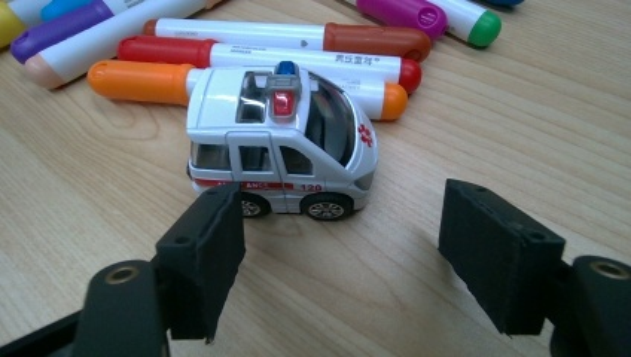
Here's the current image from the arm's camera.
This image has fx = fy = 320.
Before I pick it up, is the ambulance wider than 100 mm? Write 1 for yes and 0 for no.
0
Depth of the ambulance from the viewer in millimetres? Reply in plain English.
The ambulance sits about 91 mm away.
